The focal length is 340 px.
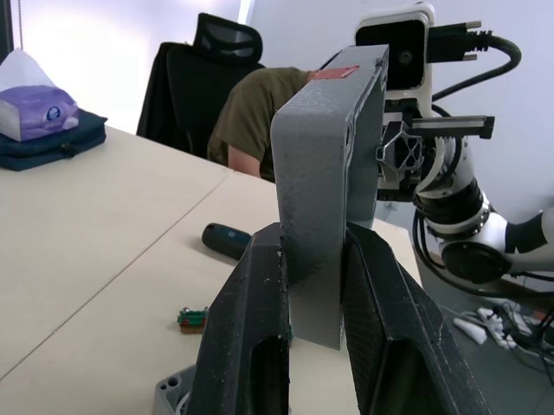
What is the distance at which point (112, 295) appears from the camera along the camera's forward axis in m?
0.361

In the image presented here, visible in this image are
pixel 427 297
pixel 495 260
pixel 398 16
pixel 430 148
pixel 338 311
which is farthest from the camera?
pixel 495 260

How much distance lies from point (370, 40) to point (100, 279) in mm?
354

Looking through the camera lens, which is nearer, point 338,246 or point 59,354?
point 338,246

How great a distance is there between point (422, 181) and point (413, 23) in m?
0.123

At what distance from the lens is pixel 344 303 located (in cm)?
8.1

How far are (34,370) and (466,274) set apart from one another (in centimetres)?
42.9

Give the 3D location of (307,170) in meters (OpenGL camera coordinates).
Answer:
(0.007, 0.007, -0.076)

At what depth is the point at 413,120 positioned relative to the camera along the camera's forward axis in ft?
0.749

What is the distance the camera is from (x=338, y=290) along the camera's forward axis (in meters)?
0.088

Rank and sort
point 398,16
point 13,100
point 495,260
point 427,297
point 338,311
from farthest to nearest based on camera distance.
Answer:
point 13,100
point 495,260
point 398,16
point 338,311
point 427,297

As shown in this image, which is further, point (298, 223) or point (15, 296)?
point (15, 296)

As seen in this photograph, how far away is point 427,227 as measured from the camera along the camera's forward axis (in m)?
0.388

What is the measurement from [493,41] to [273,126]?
211mm

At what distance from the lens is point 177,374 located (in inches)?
10.27

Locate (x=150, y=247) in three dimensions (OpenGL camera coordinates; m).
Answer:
(-0.164, -0.057, -0.447)

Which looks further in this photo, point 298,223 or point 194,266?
point 194,266

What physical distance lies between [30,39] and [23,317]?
0.833m

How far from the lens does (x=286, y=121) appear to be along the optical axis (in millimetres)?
74

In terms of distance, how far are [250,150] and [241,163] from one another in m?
0.046

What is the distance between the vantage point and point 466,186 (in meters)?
0.323

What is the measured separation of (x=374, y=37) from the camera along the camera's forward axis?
0.721 feet

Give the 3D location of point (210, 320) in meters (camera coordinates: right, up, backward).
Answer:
(-0.012, -0.022, -0.064)
